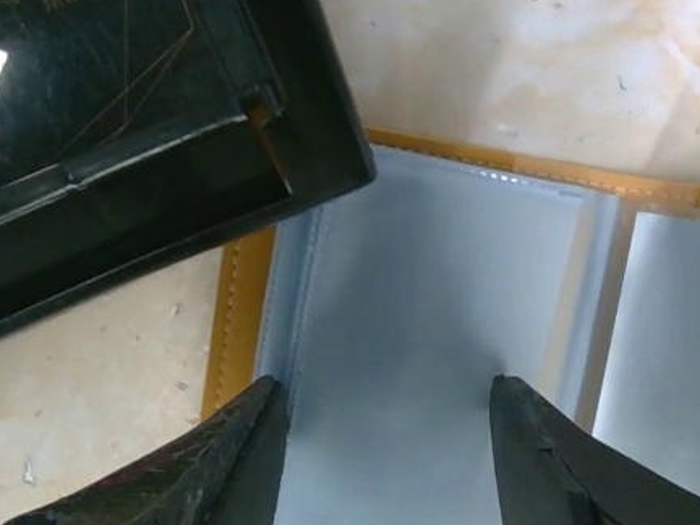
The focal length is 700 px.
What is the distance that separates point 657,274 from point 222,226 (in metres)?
0.094

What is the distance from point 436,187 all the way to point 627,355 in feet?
0.190

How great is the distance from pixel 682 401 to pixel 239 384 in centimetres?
9.8

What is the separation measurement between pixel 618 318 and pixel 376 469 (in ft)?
0.213

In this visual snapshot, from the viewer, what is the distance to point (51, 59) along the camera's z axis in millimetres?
150

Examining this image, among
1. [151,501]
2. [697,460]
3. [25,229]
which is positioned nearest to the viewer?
[151,501]

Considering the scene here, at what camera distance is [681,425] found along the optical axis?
0.473ft

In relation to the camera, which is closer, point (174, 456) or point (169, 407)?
point (174, 456)

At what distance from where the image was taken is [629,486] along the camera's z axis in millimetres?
83

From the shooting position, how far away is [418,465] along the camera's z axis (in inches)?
6.22

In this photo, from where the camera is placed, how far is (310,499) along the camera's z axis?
6.25 inches

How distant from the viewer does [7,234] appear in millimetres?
114

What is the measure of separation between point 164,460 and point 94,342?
0.070 metres

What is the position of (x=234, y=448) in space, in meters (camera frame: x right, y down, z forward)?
(-0.017, 0.028, 0.107)

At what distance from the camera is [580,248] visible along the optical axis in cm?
15.3

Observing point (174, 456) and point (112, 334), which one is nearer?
point (174, 456)

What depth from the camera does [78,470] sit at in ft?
0.531

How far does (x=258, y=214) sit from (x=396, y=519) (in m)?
0.081

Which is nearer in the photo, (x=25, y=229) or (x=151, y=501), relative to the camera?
(x=151, y=501)

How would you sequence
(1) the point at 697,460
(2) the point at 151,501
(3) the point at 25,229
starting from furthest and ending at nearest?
(1) the point at 697,460, (3) the point at 25,229, (2) the point at 151,501

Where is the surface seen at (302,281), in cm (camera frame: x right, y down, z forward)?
(-1.0, 0.4, 15.3)

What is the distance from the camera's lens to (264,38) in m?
0.096

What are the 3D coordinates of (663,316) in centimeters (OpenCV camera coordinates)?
(6.9, 1.2, 14.8)
